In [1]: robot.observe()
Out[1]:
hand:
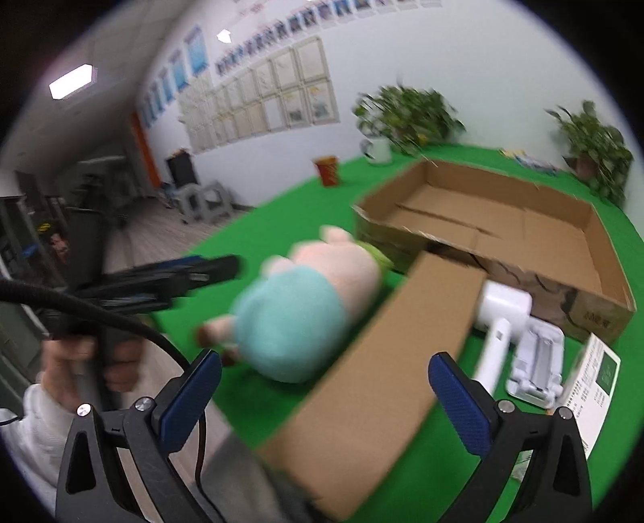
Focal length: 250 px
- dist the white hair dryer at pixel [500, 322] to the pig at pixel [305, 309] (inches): 7.8
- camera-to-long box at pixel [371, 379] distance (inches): 6.9
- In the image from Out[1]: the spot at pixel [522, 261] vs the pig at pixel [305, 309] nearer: pig at pixel [305, 309]
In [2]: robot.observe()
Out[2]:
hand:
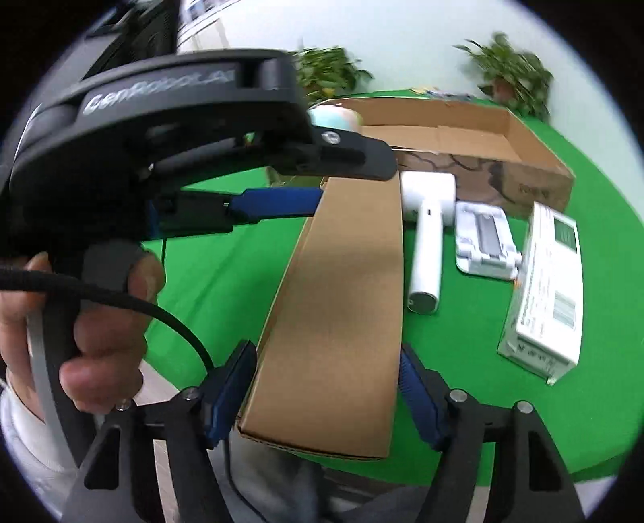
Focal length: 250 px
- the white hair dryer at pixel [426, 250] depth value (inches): 7.8
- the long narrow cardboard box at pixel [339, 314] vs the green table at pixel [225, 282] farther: green table
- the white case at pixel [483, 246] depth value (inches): 7.8
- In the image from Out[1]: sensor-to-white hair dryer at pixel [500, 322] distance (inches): 8.0
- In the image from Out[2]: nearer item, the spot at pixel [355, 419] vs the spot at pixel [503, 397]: spot at pixel [355, 419]
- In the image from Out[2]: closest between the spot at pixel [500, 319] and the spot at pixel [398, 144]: spot at pixel [500, 319]
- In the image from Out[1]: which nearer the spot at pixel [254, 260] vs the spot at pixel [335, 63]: spot at pixel [254, 260]
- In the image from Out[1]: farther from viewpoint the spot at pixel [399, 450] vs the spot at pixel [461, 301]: spot at pixel [461, 301]
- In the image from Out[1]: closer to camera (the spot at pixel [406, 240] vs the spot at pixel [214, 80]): spot at pixel [406, 240]
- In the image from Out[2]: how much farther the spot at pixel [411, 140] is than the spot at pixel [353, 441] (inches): 13.8
